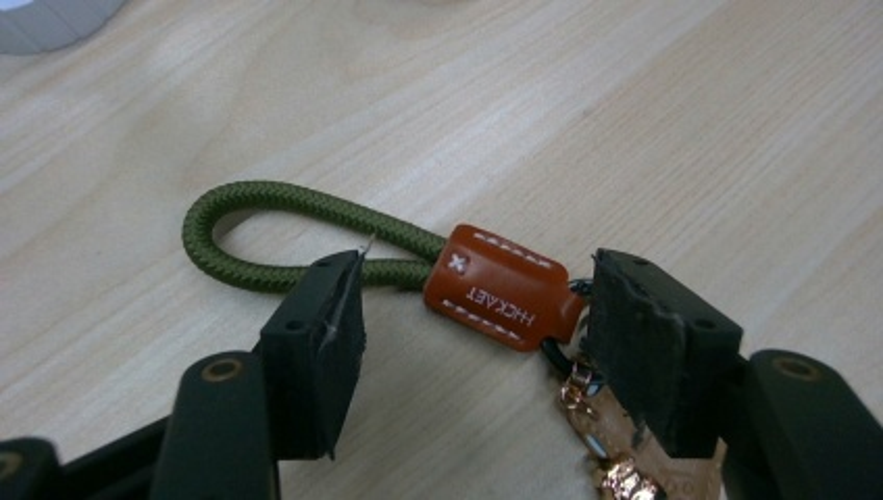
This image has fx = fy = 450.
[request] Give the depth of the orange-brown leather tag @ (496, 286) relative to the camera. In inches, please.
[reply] 4.3 in.
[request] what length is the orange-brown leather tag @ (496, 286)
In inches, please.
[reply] 1.5 in.
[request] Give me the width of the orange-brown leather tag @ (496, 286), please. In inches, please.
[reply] 0.9 in.
